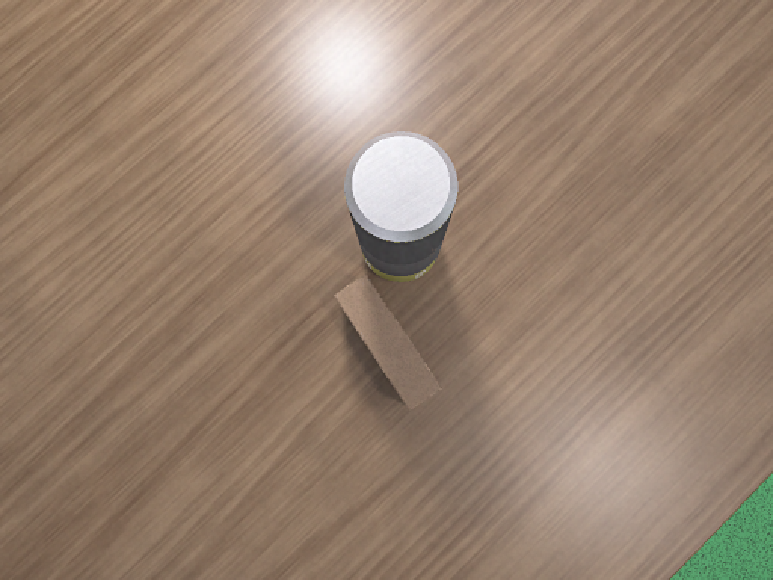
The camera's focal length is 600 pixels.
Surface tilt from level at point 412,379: 0°
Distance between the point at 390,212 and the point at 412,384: 11.8 cm
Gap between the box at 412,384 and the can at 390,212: 0.8 cm
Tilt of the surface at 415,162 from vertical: 90°
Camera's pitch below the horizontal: 82°
